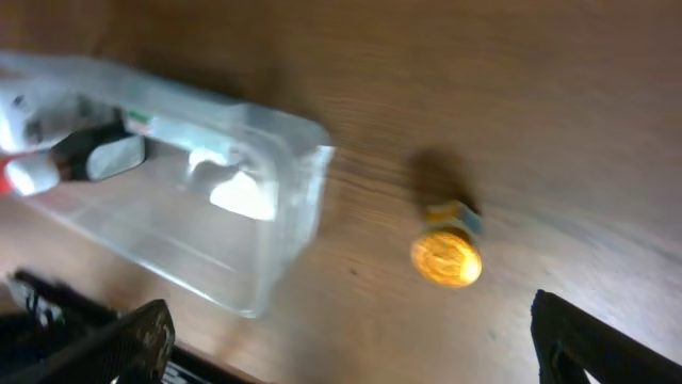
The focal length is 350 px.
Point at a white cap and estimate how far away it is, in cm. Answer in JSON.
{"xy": [32, 171], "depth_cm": 27.8}
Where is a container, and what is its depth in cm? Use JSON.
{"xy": [207, 214], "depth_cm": 37.3}
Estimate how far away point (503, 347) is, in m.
0.283
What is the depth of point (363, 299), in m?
0.325
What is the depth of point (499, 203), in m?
0.245
